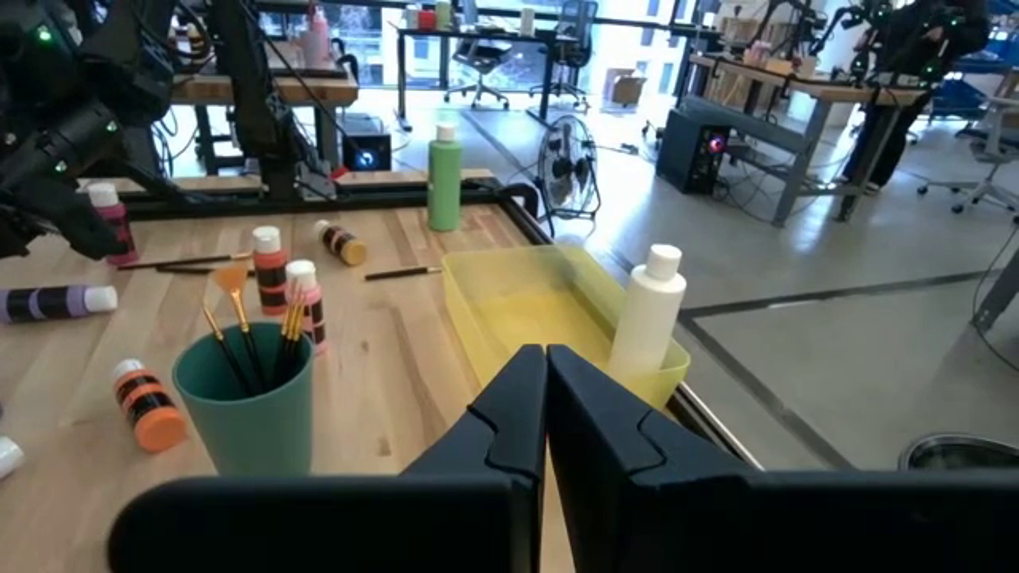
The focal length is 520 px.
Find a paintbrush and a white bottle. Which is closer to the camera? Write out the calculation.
Paintbrush: at (217, 333), depth ≈ 36.3 cm
White bottle: at (656, 288), depth ≈ 44.8 cm
Comparison: 36.3 < 44.8
Answer: paintbrush
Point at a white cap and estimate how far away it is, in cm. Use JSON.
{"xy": [101, 295], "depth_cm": 54.9}
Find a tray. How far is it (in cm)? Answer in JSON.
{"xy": [532, 295], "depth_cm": 67.7}
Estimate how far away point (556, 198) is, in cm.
268.7
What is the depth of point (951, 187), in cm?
400.1
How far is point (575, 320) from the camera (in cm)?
64.0
